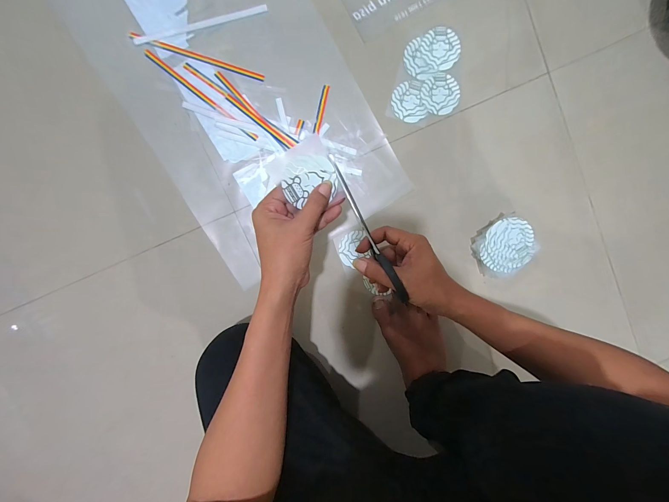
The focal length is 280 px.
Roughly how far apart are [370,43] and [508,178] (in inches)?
13.21

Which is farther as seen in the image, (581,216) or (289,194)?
(581,216)

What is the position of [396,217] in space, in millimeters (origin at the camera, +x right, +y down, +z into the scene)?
(112, -61, 509)

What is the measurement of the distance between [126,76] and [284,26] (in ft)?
0.89

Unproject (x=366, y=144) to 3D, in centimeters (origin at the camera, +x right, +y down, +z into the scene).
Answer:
(5.5, -18.5, 49.0)

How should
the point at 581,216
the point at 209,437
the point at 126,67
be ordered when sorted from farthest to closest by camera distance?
the point at 581,216 > the point at 126,67 > the point at 209,437

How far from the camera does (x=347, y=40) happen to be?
1.538ft

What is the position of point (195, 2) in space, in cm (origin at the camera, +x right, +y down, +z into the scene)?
(-22.4, -40.2, 45.6)

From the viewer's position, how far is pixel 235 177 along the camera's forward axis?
48.6 centimetres

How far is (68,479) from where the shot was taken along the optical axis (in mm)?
982

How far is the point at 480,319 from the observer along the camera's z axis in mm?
344

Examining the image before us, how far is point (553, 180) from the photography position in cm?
50.5

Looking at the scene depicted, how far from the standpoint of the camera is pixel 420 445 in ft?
1.55

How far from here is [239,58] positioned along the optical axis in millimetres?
468

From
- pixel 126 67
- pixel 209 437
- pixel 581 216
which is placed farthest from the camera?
pixel 581 216

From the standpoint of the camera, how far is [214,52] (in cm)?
46.6

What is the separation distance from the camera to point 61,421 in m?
1.10

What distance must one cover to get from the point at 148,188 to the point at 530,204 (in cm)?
68.3

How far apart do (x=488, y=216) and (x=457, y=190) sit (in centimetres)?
7.4

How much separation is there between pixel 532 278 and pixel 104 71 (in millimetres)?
823

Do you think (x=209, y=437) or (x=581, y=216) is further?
(x=581, y=216)

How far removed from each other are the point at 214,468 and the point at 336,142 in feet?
1.56

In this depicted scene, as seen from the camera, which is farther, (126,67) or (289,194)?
(126,67)
